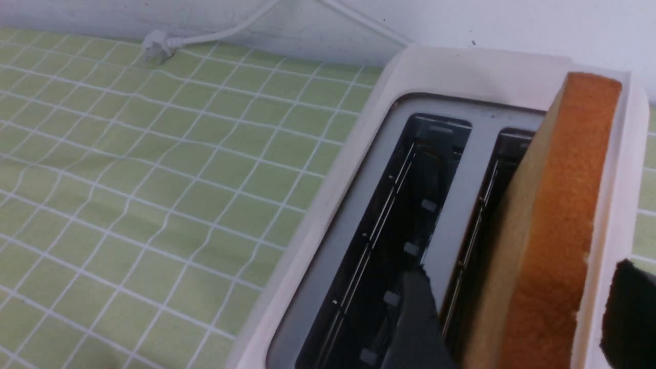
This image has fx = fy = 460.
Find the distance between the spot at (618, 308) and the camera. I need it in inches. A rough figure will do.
4in.
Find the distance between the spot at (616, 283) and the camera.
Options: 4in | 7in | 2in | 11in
4in
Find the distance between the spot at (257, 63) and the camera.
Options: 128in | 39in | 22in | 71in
22in
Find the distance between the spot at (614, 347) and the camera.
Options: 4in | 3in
4in
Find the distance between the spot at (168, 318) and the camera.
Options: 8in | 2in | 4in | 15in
15in
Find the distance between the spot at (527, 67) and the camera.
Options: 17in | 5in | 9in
9in
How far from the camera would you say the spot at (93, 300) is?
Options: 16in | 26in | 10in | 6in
16in
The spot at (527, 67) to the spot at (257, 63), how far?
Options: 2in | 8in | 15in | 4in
15in
